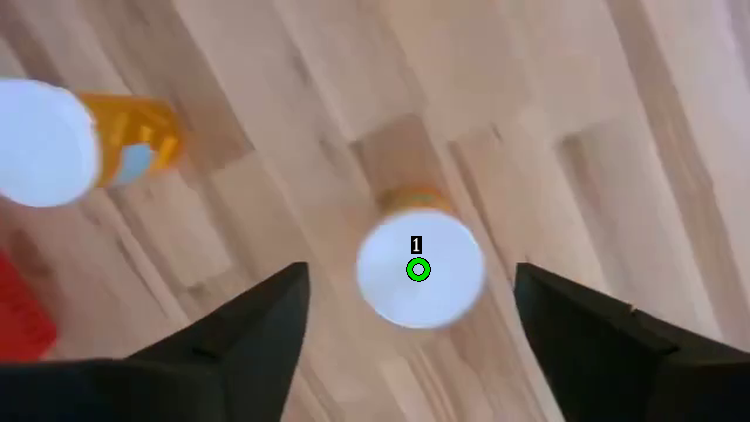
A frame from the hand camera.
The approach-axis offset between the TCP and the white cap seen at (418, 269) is 0.023 meters.
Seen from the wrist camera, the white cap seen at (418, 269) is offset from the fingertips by 0.003 meters right.
